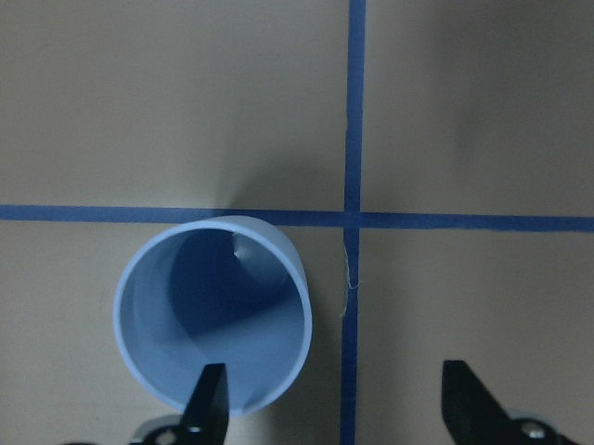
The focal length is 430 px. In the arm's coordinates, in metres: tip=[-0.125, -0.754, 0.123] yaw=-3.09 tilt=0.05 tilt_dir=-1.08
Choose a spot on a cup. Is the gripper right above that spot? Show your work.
Cup: pixel (213, 292)
Going straight down, the gripper lands at: (324, 302)
Offset right in the image ~ -0.066 m
Offset up in the image ~ 0.011 m
Image right, in the arm's axes = (cos(yaw), sin(yaw)) = (cos(-3.09), sin(-3.09)) = (-0.999, -0.052)
Image up, in the arm's axes = (-sin(yaw), cos(yaw)) = (0.052, -0.999)
Move = offset right * image right + offset up * image up = -0.066 * (-0.999, -0.052) + 0.011 * (0.052, -0.999) = (0.067, -0.008) m
Target = tip + move = (-0.125, -0.754) + (0.067, -0.008) = (-0.058, -0.762) m
Length of the move = sqrt(0.067**2 + (-0.008)**2) = 0.067 m
Lined up (within 0.02 m)? 0.067 >= 0.02, so no
